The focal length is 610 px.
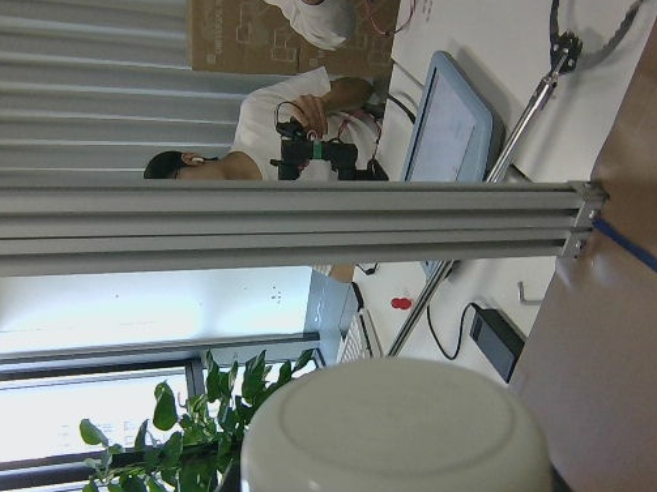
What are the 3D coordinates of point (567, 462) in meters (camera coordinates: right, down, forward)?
(0.233, 0.212, 0.580)

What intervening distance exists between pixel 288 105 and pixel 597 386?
3.677 feet

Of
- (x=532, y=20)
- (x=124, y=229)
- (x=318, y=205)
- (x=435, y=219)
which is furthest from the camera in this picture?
(x=532, y=20)

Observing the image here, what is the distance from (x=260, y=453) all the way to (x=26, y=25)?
3352 mm

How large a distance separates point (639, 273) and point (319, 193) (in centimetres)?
27.1

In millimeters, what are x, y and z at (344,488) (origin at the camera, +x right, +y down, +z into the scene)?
(2, 38, 94)

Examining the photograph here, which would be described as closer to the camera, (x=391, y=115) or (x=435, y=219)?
(x=435, y=219)

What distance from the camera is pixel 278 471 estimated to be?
0.102 meters

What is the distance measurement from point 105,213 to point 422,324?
2.393ft

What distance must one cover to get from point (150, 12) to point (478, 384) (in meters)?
3.258

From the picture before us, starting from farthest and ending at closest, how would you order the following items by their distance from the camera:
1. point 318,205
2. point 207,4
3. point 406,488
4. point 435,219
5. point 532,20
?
point 207,4 > point 532,20 > point 435,219 > point 318,205 > point 406,488

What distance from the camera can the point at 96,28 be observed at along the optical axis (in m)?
3.011

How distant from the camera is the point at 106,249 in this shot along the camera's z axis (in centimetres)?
42.2

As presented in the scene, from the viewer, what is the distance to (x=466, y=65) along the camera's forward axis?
89.1cm

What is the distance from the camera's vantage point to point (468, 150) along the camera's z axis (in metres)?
0.828

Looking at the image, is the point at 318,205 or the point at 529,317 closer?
the point at 318,205

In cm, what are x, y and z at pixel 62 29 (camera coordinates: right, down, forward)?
(-128.1, -104.2, 298.7)

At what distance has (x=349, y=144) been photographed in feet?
3.966

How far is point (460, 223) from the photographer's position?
0.490 meters

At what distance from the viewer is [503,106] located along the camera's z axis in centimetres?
80.3

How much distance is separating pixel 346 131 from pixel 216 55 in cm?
163.7

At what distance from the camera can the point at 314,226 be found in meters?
0.455

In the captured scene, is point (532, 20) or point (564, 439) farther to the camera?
point (532, 20)
